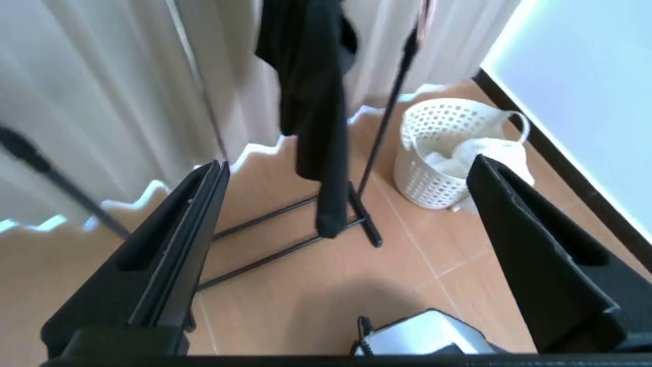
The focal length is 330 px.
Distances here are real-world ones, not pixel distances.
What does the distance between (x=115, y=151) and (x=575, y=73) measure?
1.821m

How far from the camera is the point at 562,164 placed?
154.8cm

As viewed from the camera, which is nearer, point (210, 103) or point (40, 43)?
point (40, 43)

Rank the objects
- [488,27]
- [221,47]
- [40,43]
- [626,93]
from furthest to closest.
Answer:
[488,27] → [626,93] → [221,47] → [40,43]

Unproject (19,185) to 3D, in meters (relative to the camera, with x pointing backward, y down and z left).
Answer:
(-1.050, 0.000, 0.962)

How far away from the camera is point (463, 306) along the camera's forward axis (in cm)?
123.7

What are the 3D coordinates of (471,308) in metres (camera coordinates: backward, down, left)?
(-1.234, 0.462, -0.558)

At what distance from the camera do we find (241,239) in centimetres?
132.8

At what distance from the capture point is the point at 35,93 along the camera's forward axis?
84.0cm

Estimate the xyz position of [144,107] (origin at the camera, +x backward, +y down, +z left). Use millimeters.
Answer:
(-1022, -240, 550)

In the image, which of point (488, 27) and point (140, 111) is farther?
point (488, 27)

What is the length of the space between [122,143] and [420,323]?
1.119m

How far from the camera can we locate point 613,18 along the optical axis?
3.913ft

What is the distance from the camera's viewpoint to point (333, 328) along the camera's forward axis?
3.859 ft

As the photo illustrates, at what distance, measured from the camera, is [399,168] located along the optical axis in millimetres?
1366

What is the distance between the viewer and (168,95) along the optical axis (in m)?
1.045

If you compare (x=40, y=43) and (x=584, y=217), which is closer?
(x=40, y=43)

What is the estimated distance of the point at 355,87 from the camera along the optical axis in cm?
149.2

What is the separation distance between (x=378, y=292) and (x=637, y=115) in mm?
1175

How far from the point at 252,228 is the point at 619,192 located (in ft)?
5.058

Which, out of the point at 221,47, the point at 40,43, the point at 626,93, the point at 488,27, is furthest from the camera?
the point at 488,27

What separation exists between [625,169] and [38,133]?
207.5 centimetres

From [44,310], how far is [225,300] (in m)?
0.625
